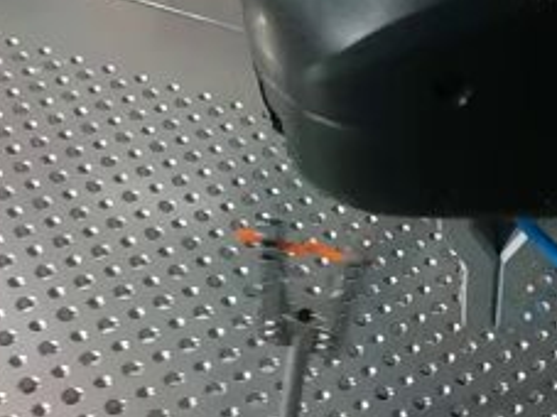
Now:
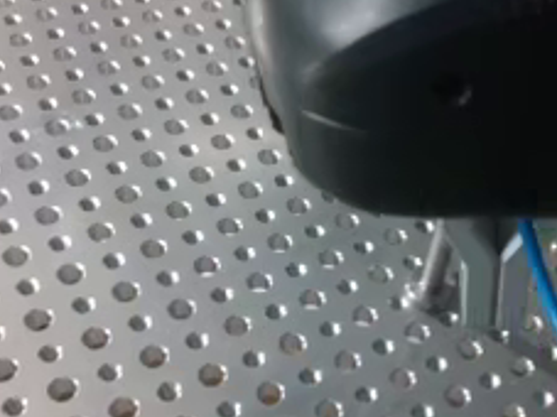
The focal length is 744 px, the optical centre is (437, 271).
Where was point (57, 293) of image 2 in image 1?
out of view
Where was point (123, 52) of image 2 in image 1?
[17, 243]
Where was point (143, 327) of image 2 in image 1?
out of view
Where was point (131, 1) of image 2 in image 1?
[22, 188]
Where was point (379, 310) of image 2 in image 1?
out of view
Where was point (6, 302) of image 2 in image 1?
out of view
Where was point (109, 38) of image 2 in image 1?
[3, 229]
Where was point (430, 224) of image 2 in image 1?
[285, 383]
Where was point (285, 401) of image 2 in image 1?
out of view
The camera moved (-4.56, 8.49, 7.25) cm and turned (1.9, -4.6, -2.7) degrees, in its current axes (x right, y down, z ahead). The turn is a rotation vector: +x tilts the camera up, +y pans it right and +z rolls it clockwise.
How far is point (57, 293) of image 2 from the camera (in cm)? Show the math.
Same point in image 1: out of view, so can't triangulate
Estimated depth ≈ 25.5 cm
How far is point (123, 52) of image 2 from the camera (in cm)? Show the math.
Same point in image 1: (17, 243)
Lens distortion: small
Without the rotation = (17, 243) rotated by (-1.9, 4.6, 2.7) degrees = (94, 251)
Parallax in y = 251 − 52 = 199 px
Pixels from centre = 251 − 271 = -20 px
Depth = (focal length × move down − pixels from centre × move ahead) ÷ parallax = (744 × 8.49 − (-20) × 7.25) ÷ 199 = (6316.56 − (-145)) ÷ 199 = 6461.56 ÷ 199 = 32.5 cm
